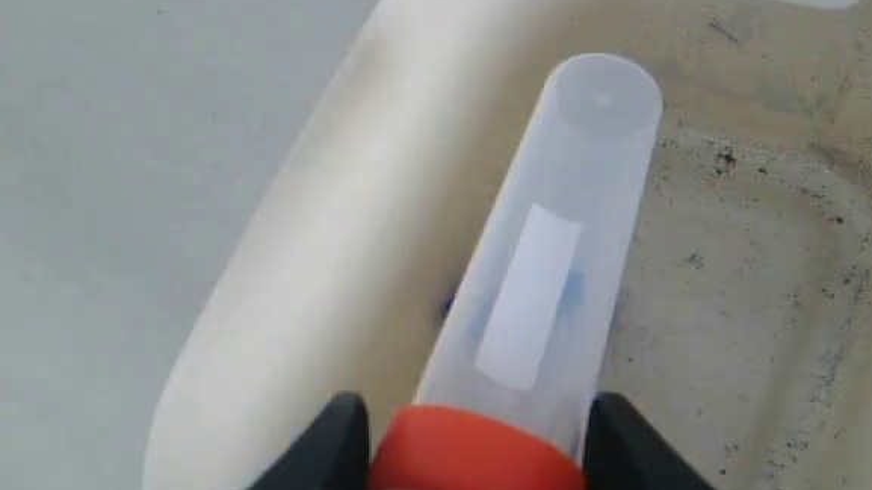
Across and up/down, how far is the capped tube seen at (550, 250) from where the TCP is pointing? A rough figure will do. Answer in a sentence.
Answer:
Aiming the tool tip at the capped tube seen at (550, 250) without moving forward requires 0.01 m right and 0.02 m up.
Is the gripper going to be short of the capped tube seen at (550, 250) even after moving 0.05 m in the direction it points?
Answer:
no
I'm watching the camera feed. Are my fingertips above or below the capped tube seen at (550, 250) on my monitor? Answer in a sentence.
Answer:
In the photo, the fingertips are below the capped tube seen at (550, 250).
